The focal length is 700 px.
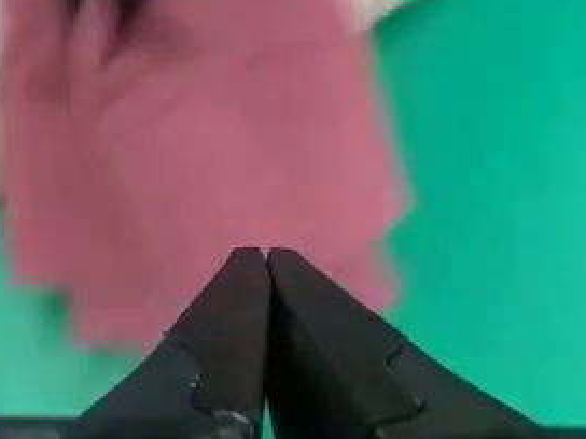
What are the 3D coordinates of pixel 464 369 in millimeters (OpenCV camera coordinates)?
(49, 44, 220)

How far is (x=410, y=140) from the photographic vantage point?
0.24 metres

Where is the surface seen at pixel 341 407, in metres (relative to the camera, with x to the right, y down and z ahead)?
(0.004, 0.018, 0.069)

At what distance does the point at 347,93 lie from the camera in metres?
0.18

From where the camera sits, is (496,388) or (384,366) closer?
(384,366)

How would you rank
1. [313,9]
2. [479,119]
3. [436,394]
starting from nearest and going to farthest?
[436,394], [313,9], [479,119]

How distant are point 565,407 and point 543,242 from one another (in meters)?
0.05

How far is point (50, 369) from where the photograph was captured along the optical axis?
0.20 m

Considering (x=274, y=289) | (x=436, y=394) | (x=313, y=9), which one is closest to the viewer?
(x=436, y=394)

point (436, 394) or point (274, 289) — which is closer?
point (436, 394)

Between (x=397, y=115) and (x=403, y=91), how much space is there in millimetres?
10

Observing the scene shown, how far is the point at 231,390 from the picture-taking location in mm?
65

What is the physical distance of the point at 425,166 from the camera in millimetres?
240

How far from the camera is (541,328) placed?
0.749ft

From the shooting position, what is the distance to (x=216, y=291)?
0.09 m

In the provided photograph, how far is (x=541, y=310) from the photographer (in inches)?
9.06

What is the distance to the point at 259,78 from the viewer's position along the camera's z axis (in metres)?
0.17

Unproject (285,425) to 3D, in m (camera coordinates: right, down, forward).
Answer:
(-0.001, 0.026, 0.091)

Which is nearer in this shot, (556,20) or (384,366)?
(384,366)

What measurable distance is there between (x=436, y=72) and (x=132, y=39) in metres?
0.13

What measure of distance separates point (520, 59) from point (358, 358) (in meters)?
0.21

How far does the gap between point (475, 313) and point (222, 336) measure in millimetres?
163

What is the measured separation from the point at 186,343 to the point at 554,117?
213 mm
